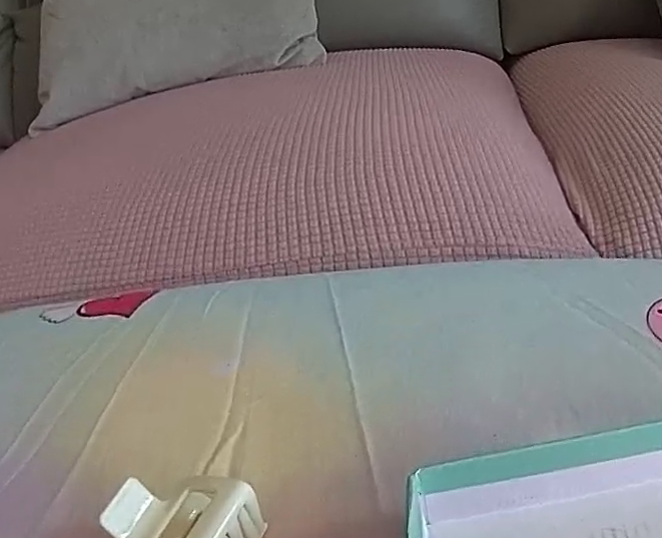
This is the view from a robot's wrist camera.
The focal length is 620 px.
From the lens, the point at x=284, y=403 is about 0.26 m away.
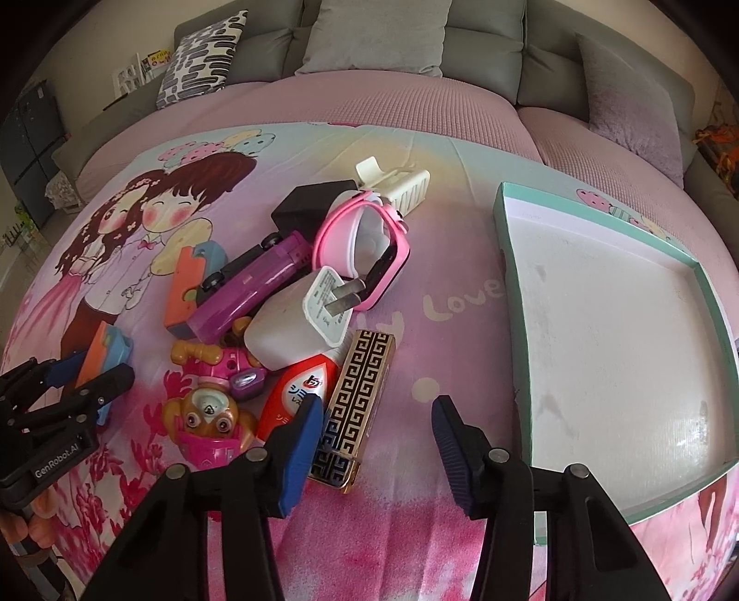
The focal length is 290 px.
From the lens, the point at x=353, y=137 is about 0.27 m away.
